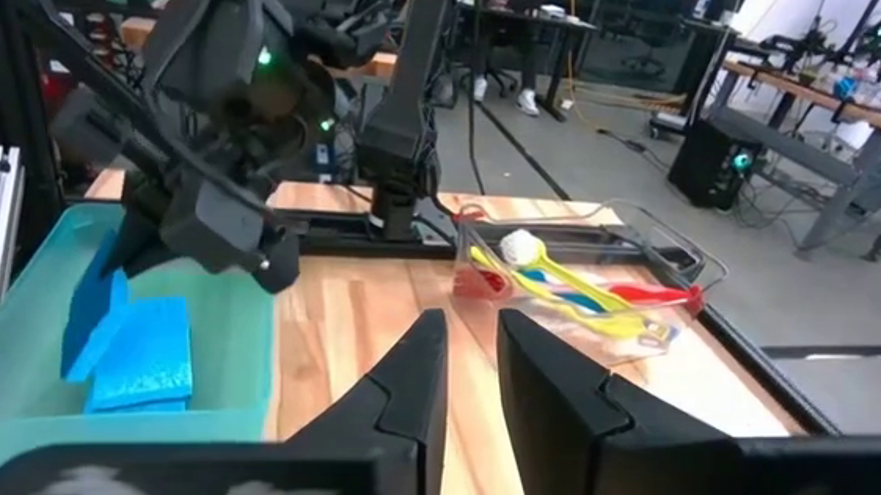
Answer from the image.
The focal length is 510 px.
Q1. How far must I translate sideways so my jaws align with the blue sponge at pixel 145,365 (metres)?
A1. 0.218 metres to the left

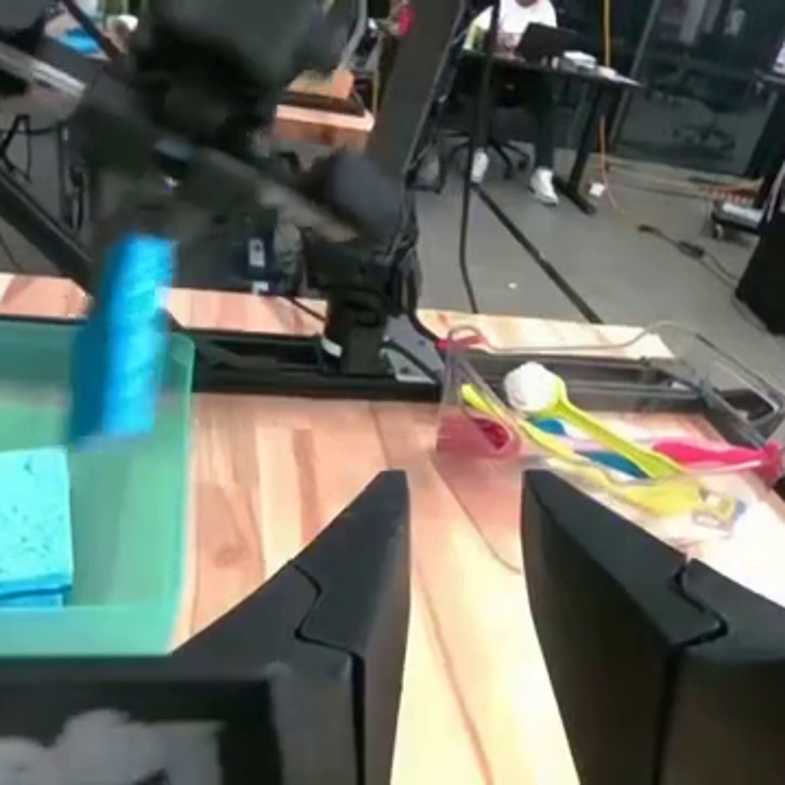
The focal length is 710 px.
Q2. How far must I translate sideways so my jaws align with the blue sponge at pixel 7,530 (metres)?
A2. 0.227 metres to the left

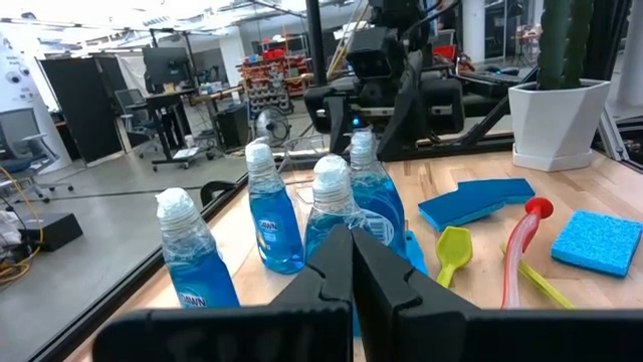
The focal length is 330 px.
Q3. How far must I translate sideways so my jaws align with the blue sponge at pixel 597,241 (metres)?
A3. 0.276 metres to the right

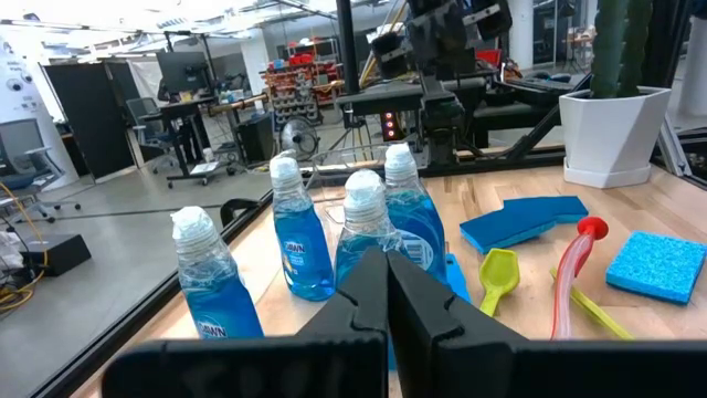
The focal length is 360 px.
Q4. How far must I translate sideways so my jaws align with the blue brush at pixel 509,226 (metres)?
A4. 0.182 metres to the right

